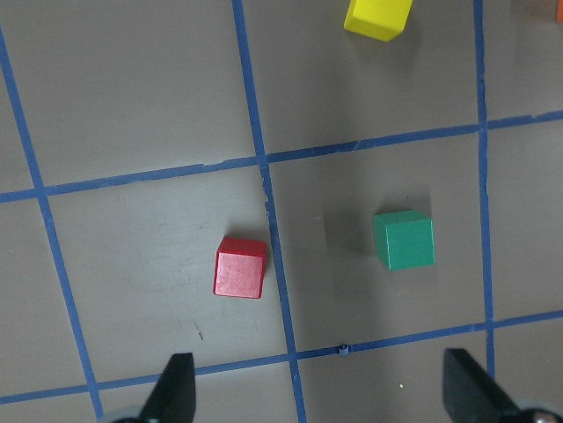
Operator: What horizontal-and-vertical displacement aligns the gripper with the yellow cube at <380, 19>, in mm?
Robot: 73 mm to the right, 206 mm up
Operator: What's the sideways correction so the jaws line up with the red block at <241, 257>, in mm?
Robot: 57 mm to the left
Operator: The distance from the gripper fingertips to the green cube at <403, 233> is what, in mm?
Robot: 275 mm
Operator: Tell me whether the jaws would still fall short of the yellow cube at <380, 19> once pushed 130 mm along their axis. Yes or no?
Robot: yes
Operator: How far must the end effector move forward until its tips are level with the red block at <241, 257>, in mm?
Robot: 248 mm
